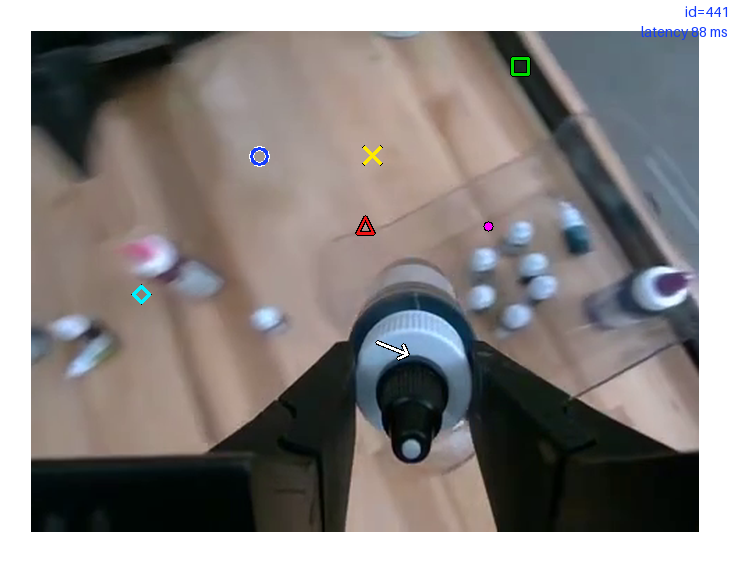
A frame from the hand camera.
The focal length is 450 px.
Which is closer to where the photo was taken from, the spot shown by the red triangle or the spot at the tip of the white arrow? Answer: spot at the tip of the white arrow
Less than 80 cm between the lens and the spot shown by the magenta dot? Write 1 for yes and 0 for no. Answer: 1
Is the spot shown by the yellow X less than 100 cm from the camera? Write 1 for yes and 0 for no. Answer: 1
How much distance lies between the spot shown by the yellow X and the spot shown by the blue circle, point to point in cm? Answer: 11.8
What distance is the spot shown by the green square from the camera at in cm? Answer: 45.5
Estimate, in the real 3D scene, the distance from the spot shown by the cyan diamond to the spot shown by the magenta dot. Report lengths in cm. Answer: 34.2
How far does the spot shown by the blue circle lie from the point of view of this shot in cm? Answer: 46.6
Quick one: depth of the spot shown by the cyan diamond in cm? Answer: 44.3
